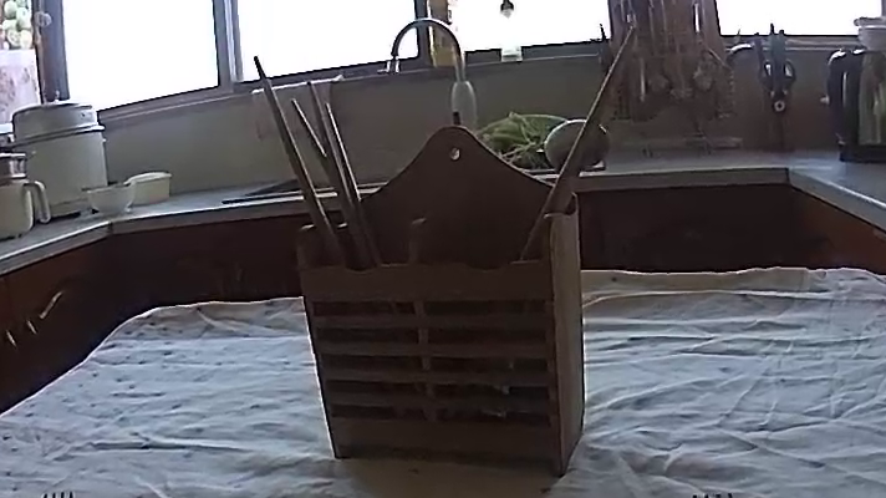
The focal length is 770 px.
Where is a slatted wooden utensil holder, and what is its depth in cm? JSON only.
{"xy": [442, 352], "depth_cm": 40.8}
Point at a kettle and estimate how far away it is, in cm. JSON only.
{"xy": [864, 77], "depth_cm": 132.4}
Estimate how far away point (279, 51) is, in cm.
215.0
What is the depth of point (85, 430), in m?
0.504
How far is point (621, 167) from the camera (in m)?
1.494
